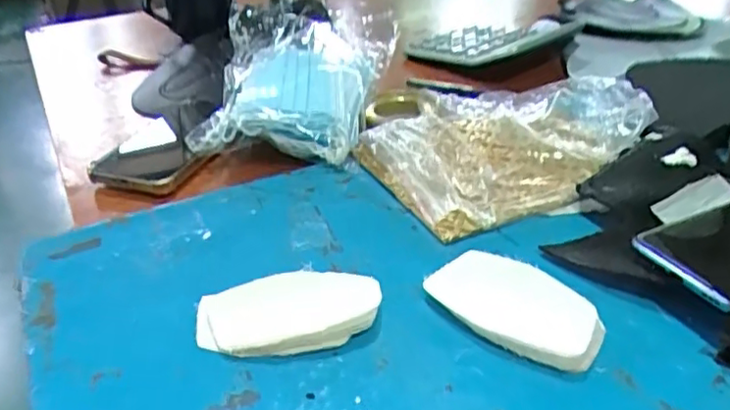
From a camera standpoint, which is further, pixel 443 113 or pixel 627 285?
pixel 443 113

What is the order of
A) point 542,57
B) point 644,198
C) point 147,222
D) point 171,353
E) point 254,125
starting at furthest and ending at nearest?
point 542,57
point 254,125
point 147,222
point 644,198
point 171,353

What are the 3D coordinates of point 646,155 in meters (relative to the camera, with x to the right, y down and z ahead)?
(0.200, -0.035, 0.461)

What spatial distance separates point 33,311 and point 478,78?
1.650 ft

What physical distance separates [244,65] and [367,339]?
0.473 m

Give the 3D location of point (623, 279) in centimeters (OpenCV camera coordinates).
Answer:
(15.1, 4.3, 37.6)

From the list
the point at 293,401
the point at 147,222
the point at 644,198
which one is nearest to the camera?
the point at 293,401

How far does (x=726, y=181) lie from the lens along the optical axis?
1.431 feet

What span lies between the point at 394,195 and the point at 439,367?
0.619 feet

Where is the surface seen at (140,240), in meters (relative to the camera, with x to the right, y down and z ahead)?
(-0.158, 0.025, 0.457)

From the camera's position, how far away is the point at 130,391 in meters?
0.329

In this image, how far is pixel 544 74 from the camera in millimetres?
742

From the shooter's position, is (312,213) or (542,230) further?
(312,213)

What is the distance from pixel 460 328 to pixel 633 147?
8.78 inches

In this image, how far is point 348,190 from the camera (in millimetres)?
513

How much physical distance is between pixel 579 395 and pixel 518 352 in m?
0.037

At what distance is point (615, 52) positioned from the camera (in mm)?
782

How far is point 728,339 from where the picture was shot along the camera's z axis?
0.329 meters

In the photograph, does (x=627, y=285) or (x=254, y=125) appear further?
(x=254, y=125)

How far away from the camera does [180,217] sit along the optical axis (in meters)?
0.483

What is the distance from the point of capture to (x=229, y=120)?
55.7 centimetres

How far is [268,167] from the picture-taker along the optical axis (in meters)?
0.564

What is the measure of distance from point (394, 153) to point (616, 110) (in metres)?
0.179
